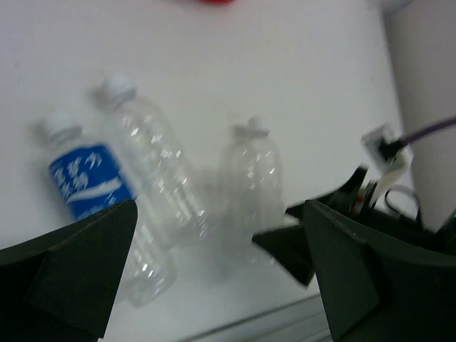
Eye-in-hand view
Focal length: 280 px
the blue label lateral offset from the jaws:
Left 12.9 centimetres.
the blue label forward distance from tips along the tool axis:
7.8 centimetres.
